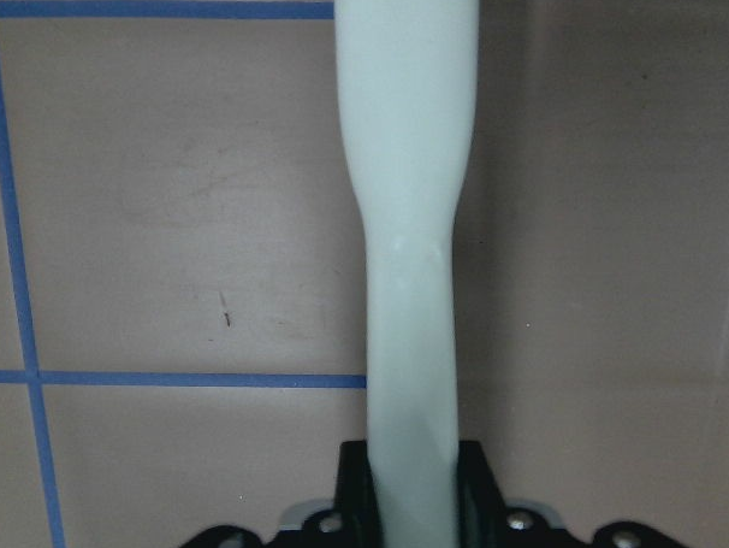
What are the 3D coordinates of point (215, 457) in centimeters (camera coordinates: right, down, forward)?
(-10.8, 13.3, 40.7)

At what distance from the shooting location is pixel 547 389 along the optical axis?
38.8 cm

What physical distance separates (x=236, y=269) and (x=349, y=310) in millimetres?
80

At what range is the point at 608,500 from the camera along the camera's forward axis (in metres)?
0.407

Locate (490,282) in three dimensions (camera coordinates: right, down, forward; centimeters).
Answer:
(8.4, 0.6, 37.1)

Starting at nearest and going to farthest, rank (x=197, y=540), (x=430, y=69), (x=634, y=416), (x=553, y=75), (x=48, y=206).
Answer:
(x=197, y=540) → (x=430, y=69) → (x=553, y=75) → (x=48, y=206) → (x=634, y=416)

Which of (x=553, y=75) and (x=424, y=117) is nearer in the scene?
(x=424, y=117)

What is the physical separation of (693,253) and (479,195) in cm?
14.7

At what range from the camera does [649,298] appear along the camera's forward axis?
1.214ft

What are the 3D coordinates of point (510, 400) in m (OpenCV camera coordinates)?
(0.103, 0.089, 0.391)

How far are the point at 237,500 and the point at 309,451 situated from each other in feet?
0.225

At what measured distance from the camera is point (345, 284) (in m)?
0.374

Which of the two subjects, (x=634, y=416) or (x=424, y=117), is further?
(x=634, y=416)

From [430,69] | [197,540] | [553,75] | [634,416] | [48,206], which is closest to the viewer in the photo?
[197,540]

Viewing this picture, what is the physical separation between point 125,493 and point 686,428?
1.344 ft

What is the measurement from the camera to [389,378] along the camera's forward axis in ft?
0.468

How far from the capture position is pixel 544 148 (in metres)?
0.350

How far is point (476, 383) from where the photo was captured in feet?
1.274

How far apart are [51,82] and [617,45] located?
348mm

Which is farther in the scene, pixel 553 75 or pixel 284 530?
pixel 553 75

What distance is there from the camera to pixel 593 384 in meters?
0.386

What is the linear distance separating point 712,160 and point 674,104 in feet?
0.146

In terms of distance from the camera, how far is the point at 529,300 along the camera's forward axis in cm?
37.3
